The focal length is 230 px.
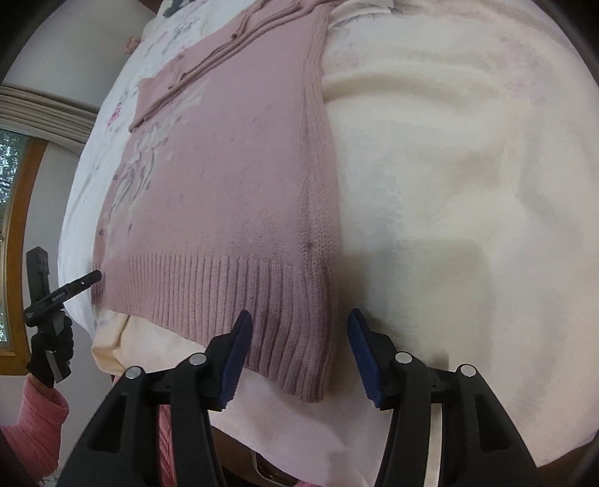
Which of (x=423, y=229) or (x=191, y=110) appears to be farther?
(x=191, y=110)

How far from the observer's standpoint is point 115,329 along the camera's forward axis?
0.866ft

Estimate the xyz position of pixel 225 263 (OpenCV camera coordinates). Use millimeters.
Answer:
(-48, 7, 148)

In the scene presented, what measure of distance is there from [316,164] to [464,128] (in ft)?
0.298

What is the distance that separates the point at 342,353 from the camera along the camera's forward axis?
11.4 cm

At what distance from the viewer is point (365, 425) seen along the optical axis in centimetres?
10.2

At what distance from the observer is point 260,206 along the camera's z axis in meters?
0.139

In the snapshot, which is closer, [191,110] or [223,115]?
[223,115]

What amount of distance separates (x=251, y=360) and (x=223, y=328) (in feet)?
0.101

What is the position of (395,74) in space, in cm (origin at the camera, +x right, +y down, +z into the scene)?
(6.4, -11.7, 10.5)

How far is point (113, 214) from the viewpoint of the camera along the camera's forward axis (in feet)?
0.952

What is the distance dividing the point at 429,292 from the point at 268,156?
0.411ft

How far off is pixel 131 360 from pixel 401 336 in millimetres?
342

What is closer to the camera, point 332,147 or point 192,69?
point 332,147

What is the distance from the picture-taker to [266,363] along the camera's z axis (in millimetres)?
125

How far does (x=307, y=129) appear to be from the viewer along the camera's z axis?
128mm

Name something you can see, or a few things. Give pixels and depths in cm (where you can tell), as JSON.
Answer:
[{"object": "pale blanket", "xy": [449, 187], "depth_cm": 9.2}, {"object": "floral sheet", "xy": [124, 109]}, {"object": "window", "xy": [14, 209]}]

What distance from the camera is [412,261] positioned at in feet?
0.327
